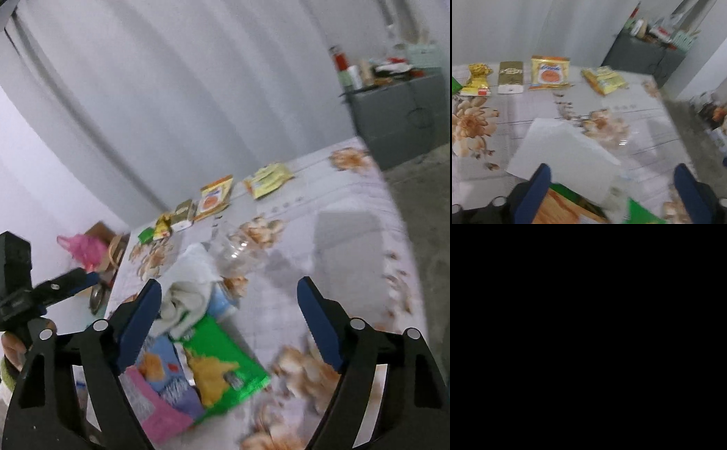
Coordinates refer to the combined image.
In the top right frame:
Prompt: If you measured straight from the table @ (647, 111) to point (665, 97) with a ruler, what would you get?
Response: Straight line: 111 centimetres.

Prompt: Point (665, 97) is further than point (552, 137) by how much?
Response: 111 centimetres.

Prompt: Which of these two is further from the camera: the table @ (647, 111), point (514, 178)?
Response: the table @ (647, 111)

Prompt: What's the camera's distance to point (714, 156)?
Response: Point (714, 156) sits about 116 centimetres away.

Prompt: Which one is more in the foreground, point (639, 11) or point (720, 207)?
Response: Looks like point (720, 207).

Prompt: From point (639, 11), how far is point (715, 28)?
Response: The distance is about 63 centimetres.

